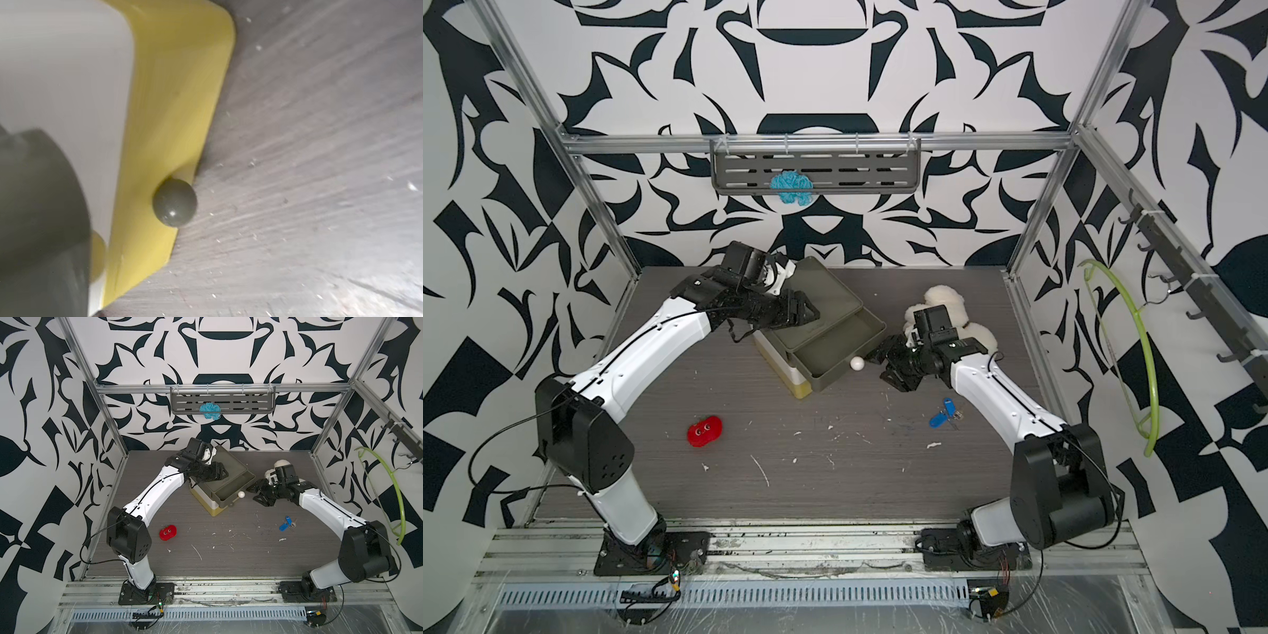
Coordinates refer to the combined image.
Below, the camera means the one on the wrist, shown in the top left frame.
Give your best guess for how wide the grey knob located at (176, 203) is. I need it in mm. Answer in JSON.
=> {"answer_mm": 27}
Tell me the distance from the camera to the grey knob located at (176, 203). I need it in mm. Answer in JSON.
=> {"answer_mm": 212}
